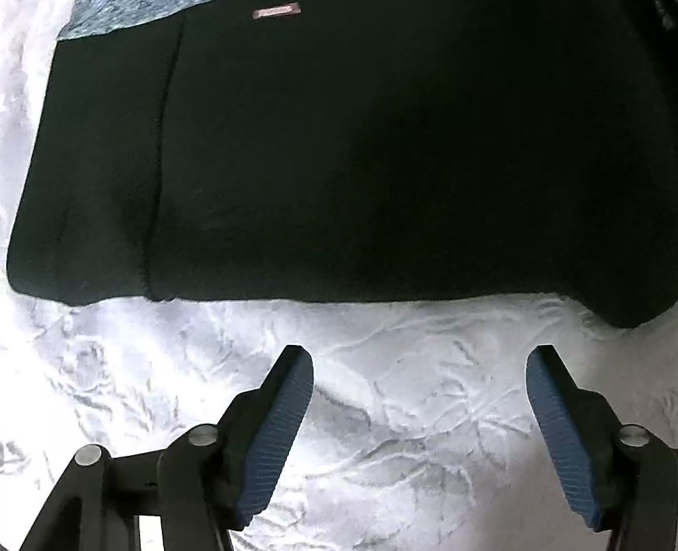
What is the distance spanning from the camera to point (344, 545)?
154mm

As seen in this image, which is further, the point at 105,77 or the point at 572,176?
the point at 105,77

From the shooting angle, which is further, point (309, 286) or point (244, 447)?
point (309, 286)

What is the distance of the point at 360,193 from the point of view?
158 millimetres

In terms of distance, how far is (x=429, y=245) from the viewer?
153 mm

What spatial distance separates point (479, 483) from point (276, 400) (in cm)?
10.2

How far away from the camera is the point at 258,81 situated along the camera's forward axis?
0.550 ft

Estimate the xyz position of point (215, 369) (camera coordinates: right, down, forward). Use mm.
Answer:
(-52, 39, 168)

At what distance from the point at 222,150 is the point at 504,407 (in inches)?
6.08

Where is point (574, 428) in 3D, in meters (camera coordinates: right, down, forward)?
(0.046, 0.033, 0.072)

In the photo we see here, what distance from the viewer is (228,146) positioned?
16.8cm

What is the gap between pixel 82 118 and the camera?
7.24 inches

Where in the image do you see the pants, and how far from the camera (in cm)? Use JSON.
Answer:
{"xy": [402, 160], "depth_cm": 15.7}

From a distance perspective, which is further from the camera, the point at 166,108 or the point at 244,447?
the point at 166,108

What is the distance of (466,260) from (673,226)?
9.0 cm

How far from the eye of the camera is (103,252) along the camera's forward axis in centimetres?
17.7

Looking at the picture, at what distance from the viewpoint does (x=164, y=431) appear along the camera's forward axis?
0.171m

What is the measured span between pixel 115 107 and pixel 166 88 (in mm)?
32
